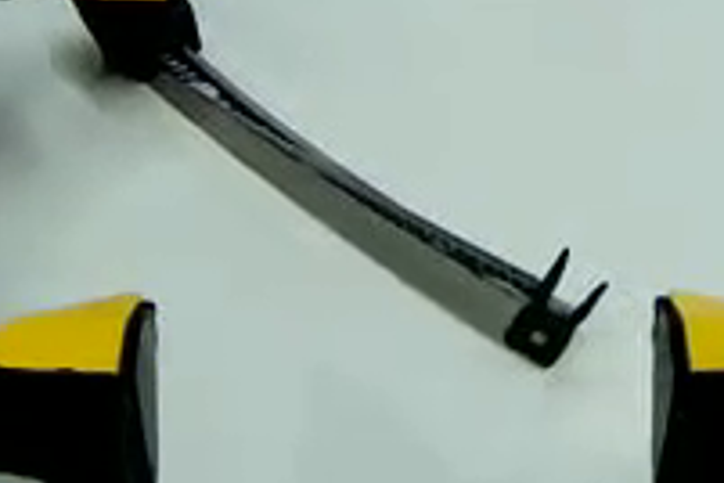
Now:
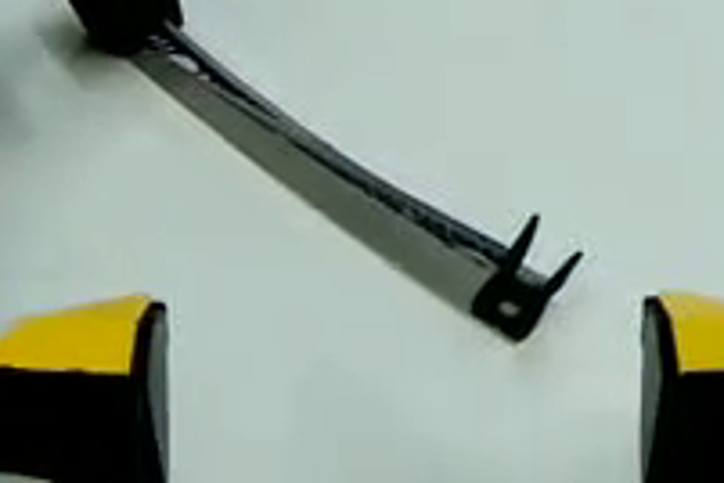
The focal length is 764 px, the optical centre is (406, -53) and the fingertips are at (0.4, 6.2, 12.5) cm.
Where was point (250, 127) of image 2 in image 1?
[273, 156]
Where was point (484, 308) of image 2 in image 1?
[515, 337]
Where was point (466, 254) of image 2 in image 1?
[496, 285]
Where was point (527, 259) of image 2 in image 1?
[557, 290]
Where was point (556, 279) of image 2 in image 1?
[583, 308]
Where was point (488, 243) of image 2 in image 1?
[518, 275]
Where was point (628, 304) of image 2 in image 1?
[642, 310]
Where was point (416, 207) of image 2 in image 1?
[446, 239]
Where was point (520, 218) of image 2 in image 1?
[551, 252]
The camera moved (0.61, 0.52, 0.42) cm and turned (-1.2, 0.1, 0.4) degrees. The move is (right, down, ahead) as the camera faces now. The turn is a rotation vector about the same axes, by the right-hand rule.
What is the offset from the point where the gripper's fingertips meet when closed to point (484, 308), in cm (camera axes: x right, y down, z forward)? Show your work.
Same point in image 1: (515, 337)
Lens distortion: too large to triangulate
Estimated depth ≈ 15.0 cm
Right of the camera ≈ 1.7 cm
Down from the camera ≈ 7.7 cm
Offset = (right, down, depth) - fingertips = (1.7, 7.7, 15.0) - (0.4, 6.2, 12.5) = (1.3, 1.5, 2.5) cm
If I closed now, would that point be between the fingertips? no
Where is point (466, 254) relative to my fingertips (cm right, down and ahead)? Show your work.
Same point in image 1: (496, 285)
Lens distortion: too large to triangulate
Estimated depth ≈ 17.5 cm
Right of the camera ≈ 1.4 cm
Down from the camera ≈ 7.5 cm
Offset = (right, down, depth) - fingertips = (1.4, 7.5, 17.5) - (0.4, 6.2, 12.5) = (1.0, 1.3, 5.0) cm
If I closed now, would that point be between the fingertips? no
